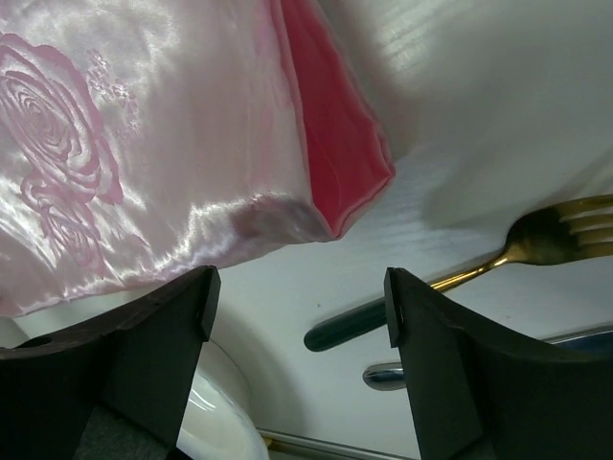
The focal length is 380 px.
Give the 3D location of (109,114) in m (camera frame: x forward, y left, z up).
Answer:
(0.214, 0.118, 0.065)

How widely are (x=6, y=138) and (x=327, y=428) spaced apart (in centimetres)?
33.4

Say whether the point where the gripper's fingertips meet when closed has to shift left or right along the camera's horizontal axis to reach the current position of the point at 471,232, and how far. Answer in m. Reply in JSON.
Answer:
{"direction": "right", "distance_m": 0.067}

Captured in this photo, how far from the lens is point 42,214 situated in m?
0.34

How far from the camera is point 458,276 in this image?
161 mm

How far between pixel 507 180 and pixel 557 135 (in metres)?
0.02

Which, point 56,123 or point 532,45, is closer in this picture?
point 532,45

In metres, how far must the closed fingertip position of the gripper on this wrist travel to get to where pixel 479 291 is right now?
0.08

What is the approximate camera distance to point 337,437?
0.29 meters

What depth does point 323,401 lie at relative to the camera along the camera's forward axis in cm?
27.0

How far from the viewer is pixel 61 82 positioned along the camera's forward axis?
21.9 centimetres

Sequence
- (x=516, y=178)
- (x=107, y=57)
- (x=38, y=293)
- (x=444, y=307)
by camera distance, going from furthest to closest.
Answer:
1. (x=38, y=293)
2. (x=107, y=57)
3. (x=516, y=178)
4. (x=444, y=307)

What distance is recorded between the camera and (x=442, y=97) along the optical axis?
0.13 meters

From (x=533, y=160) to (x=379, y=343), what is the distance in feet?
0.42

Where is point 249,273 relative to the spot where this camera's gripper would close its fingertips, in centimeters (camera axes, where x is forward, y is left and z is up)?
(8.3, 3.5, -1.0)

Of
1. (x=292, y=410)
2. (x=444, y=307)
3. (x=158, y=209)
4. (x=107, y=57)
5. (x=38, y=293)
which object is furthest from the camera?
(x=38, y=293)

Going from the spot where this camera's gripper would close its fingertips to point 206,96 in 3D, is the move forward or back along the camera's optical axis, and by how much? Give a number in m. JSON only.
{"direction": "forward", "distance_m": 0.025}

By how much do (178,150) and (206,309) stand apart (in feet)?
0.33

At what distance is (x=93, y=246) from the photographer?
1.041 feet

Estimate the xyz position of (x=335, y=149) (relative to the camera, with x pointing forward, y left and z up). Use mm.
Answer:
(142, -8, 29)

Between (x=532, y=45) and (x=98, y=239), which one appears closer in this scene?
(x=532, y=45)

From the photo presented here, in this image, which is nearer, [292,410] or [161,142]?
[161,142]

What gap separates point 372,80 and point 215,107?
0.260 feet

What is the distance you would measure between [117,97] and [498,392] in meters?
0.22

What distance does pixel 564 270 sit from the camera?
0.450 feet

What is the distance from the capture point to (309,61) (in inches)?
5.19

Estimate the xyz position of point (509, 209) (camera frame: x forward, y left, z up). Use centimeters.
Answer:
(13.6, -7.0, 0.6)
